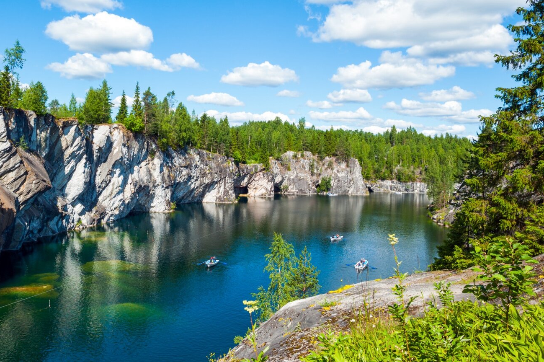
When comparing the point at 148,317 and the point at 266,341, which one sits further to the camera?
the point at 148,317

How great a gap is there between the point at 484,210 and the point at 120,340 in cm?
2480

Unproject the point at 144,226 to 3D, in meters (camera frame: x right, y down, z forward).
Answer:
(-23.82, 8.29, 67.98)

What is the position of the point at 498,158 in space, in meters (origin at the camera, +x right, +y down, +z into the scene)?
(9.52, -1.05, 17.12)

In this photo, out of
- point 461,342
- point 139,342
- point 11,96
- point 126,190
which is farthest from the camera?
point 126,190

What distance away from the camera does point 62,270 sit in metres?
41.5

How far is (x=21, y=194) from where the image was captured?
46.0m

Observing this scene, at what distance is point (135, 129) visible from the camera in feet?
239

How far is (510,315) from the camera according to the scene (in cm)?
437

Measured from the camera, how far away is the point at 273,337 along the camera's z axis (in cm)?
953

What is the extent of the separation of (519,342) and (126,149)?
74.4 metres

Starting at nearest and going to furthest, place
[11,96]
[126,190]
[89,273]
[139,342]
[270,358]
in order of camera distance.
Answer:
[270,358] → [139,342] → [89,273] → [11,96] → [126,190]

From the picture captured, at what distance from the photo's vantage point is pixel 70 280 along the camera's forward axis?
1520 inches

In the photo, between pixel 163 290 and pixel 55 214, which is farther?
pixel 55 214

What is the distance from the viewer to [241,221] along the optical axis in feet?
249

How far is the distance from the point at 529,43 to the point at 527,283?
1511 centimetres

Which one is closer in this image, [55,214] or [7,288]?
[7,288]

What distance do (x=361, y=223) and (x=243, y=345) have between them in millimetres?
68907

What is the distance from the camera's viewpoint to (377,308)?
7.78 m

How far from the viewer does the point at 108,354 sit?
25.5 m

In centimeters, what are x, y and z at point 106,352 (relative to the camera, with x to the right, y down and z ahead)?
(-1152, 1168, 2576)

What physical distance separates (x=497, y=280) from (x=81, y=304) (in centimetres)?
3590

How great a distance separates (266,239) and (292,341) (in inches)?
2071
